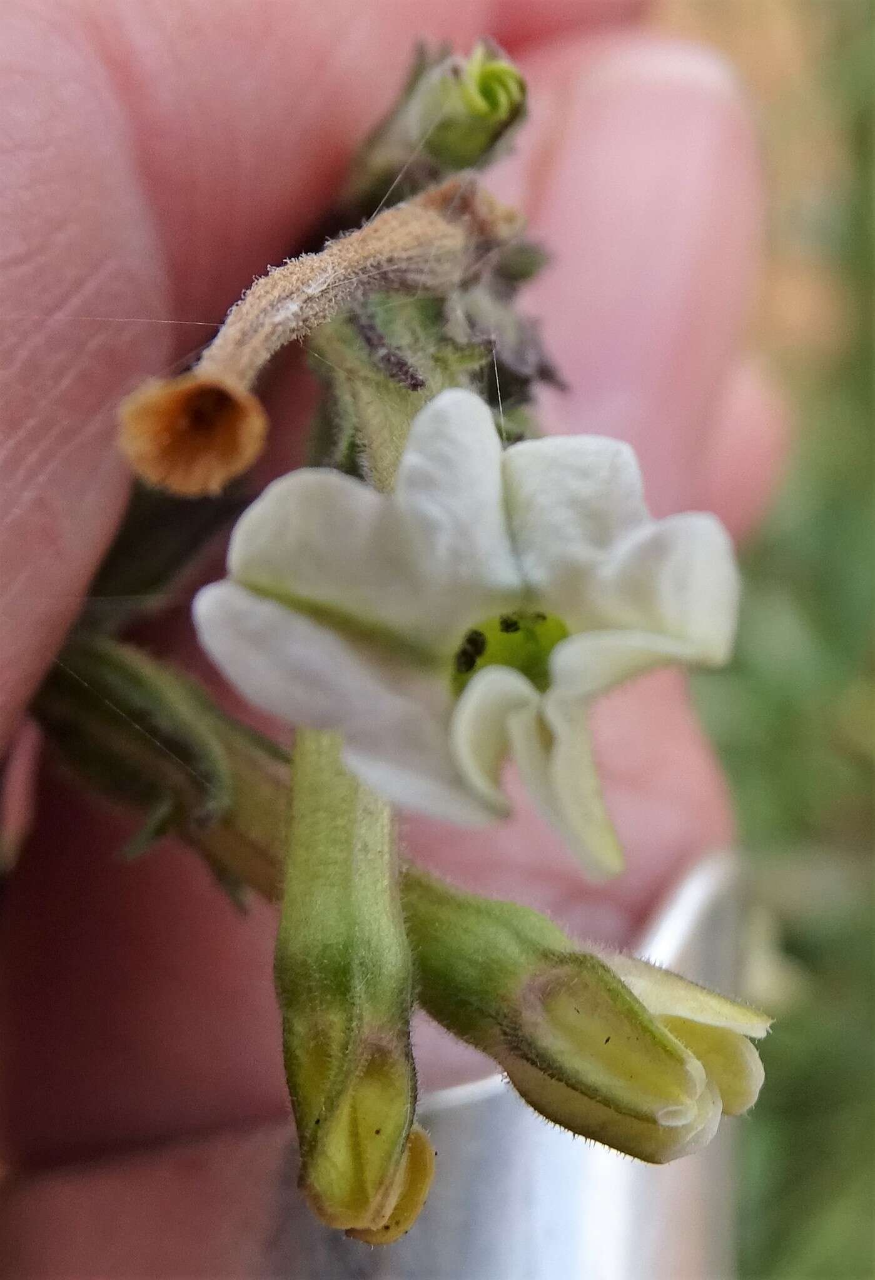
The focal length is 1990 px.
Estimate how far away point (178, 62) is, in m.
0.129
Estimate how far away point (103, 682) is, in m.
0.122
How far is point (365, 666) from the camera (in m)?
0.086
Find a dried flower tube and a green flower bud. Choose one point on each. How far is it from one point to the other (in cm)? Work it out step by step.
Dried flower tube: pixel (286, 312), depth ≈ 8.6 cm
Green flower bud: pixel (348, 1000), depth ≈ 9.0 cm
Gap in the image plane ≈ 3.1 cm
Depth gap = 9.0 - 8.6 = 0.4 cm
Straight-line distance = sqrt(gap in the image plane^2 + depth gap^2) = sqrt(3.1^2 + 0.4^2) = 3.1 cm
